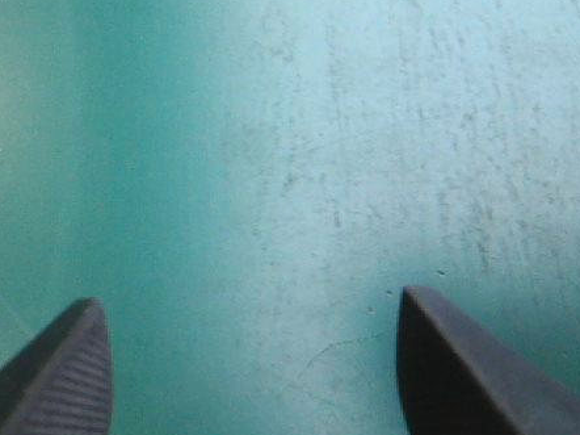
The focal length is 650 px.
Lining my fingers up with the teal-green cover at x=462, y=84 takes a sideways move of 0.128 meters to the right.
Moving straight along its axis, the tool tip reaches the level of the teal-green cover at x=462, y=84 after 0.272 meters.
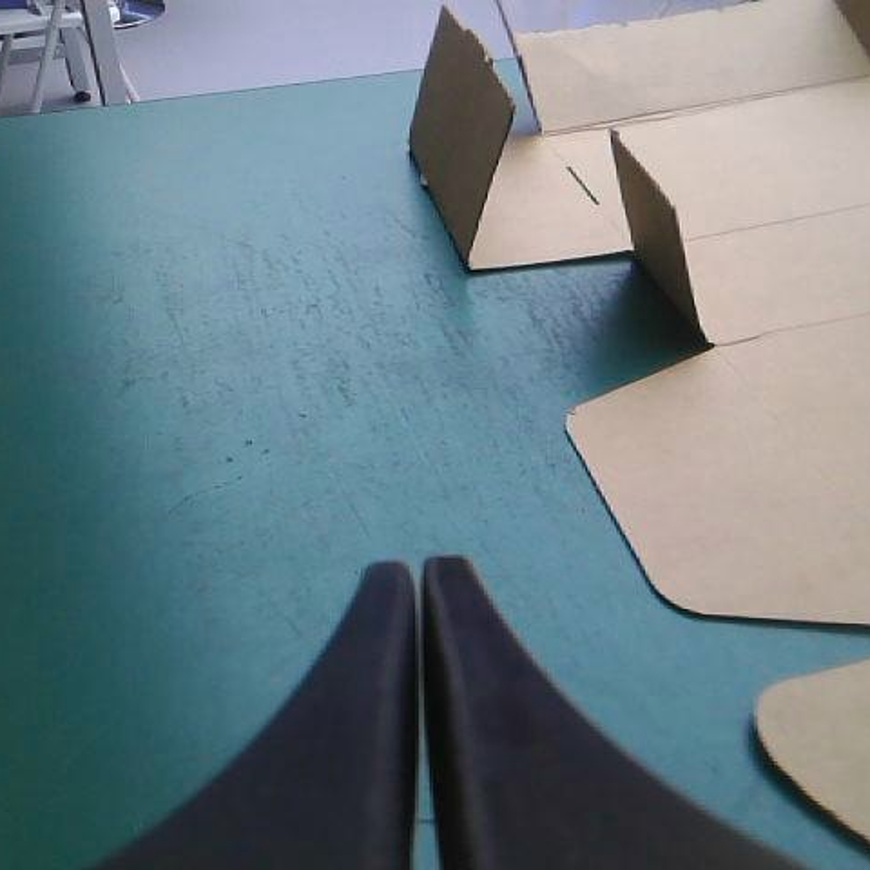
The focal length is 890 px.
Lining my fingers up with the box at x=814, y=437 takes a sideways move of 0.188 meters to the right.
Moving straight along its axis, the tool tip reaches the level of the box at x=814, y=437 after 0.279 meters.
